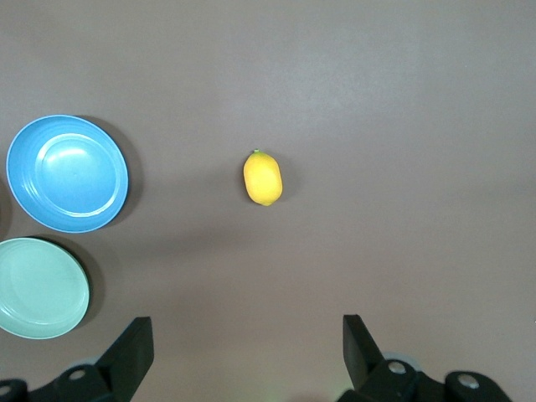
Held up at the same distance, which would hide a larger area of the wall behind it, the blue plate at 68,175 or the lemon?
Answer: the blue plate
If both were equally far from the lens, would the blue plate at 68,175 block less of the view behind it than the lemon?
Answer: no
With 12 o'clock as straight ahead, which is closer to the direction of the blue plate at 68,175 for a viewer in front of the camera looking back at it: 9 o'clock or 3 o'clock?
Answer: 3 o'clock
